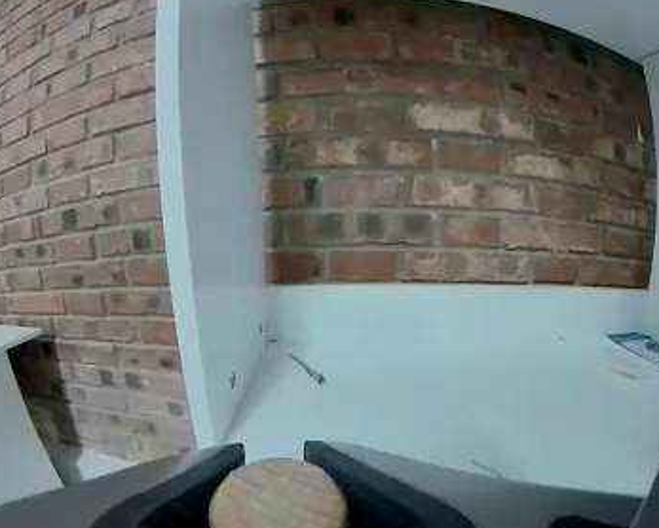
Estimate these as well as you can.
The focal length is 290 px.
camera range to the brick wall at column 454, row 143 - 45 cm
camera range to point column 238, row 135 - 26 cm
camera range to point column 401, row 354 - 37 cm
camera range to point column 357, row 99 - 44 cm
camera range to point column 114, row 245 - 44 cm
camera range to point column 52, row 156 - 41 cm
